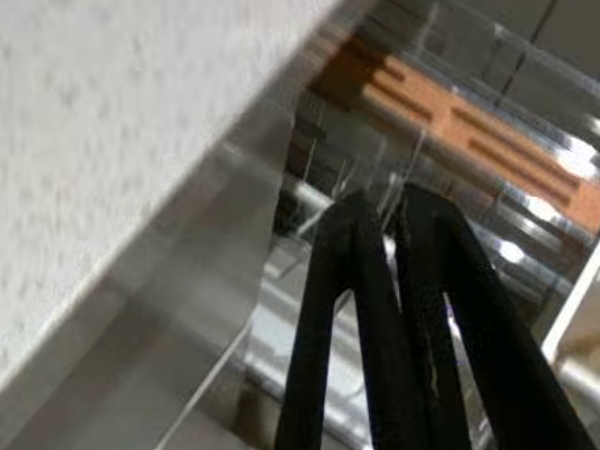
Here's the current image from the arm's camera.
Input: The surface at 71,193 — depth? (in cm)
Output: 25.9
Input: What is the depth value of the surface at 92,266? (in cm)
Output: 25.0
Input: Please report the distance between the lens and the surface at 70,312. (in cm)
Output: 24.4
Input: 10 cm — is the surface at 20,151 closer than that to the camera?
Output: No.
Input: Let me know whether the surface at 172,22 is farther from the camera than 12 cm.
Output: Yes.
